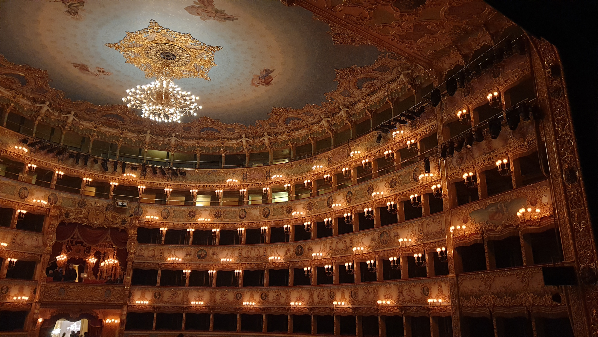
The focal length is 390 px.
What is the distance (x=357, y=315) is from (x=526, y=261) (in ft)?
29.8

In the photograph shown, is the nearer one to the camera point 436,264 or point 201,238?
point 436,264

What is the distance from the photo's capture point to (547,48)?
1175 cm

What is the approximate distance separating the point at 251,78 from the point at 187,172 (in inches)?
418

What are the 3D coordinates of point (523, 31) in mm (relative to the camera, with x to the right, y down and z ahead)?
(7616, -4644, 13414)

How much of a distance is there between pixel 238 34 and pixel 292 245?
12486 mm

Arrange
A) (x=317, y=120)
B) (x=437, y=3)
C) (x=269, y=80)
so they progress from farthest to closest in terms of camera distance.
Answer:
1. (x=317, y=120)
2. (x=269, y=80)
3. (x=437, y=3)

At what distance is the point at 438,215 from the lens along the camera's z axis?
16359 mm

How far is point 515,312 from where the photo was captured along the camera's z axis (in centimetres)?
1240

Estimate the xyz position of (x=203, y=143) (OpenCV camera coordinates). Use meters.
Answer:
(-6.88, -1.81, 28.44)

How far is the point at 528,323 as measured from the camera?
43.8 feet

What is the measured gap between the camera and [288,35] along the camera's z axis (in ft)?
55.7

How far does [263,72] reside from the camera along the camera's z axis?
19.9 m

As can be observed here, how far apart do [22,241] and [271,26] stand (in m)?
18.0

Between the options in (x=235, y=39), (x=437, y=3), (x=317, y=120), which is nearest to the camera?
(x=437, y=3)

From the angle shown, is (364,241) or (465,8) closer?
(465,8)

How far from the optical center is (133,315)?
2486 cm

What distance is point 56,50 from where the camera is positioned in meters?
18.5

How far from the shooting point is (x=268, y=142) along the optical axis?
2745 cm

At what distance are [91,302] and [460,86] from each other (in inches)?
879

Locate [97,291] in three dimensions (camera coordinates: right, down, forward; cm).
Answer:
(-1172, 713, 2291)

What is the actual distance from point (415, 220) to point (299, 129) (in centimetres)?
1118

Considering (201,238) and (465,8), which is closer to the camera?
(465,8)
